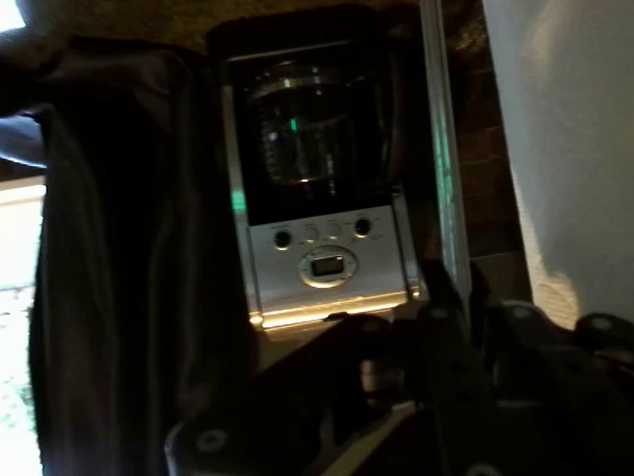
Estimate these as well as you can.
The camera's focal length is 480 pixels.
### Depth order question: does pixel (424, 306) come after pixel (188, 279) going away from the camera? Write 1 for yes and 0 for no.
0

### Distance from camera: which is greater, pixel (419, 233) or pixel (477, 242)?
pixel (477, 242)

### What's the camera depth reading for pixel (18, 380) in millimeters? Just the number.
940

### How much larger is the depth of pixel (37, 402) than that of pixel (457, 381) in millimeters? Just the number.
627

